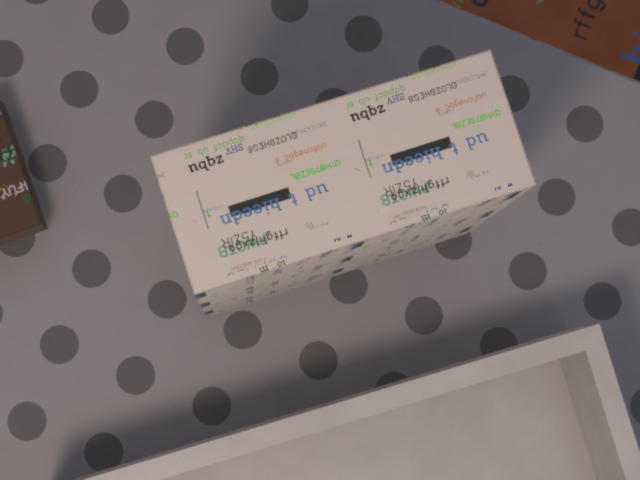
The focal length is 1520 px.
For this photo, is point x=420, y=458 or the box located at x=343, y=182 closer to the camera?
Answer: box located at x=343, y=182
What's the depth of point x=451, y=125 in this frame, in cm?
Answer: 65.0
how far away is point x=431, y=138 from the camera in this shot
Measure in cm.
Answer: 64.9
Point x=213, y=281 or point x=473, y=225: which one is farther away from the camera?
Answer: point x=473, y=225
